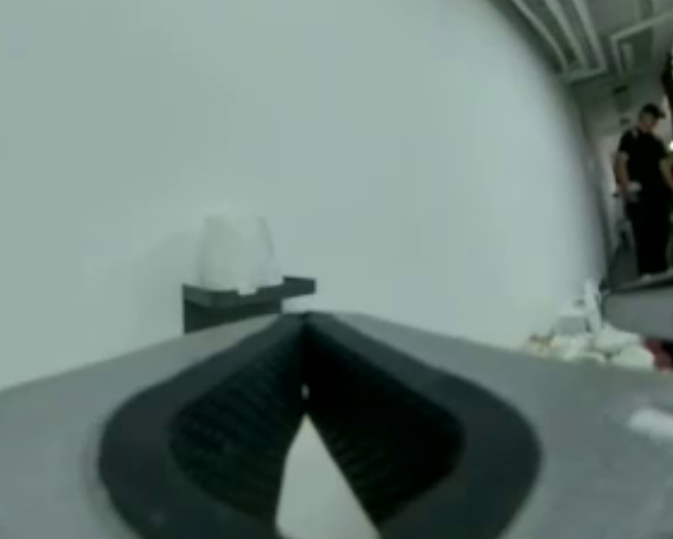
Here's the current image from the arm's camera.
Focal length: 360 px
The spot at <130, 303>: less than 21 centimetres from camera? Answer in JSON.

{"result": false}

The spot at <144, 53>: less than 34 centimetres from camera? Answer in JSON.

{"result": false}

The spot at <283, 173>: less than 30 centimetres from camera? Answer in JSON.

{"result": false}

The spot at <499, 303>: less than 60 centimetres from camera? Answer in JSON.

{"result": false}

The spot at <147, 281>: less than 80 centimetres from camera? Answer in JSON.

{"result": true}

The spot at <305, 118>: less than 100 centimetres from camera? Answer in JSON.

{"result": true}

